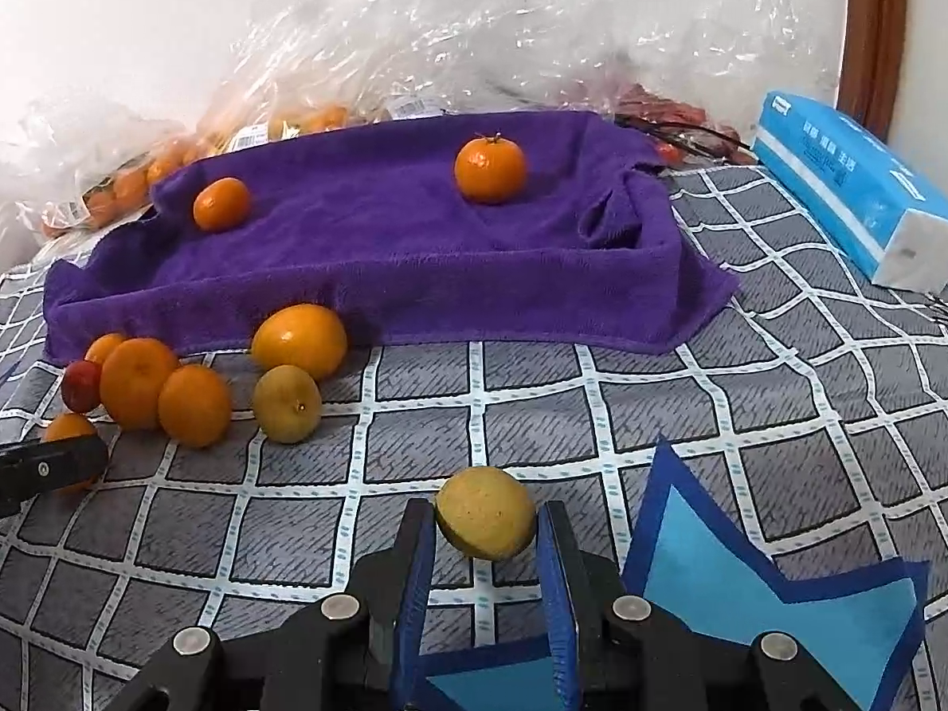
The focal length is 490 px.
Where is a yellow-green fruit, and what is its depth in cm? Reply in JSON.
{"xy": [483, 504], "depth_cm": 11.5}
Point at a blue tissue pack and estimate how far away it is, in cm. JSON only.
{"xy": [890, 220], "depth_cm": 18.1}
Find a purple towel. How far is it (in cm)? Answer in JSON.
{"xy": [358, 223], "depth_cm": 27.5}
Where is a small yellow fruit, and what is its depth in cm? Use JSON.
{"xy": [287, 399], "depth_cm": 16.4}
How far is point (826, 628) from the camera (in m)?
0.104
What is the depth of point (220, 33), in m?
0.364
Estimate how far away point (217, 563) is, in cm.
13.9
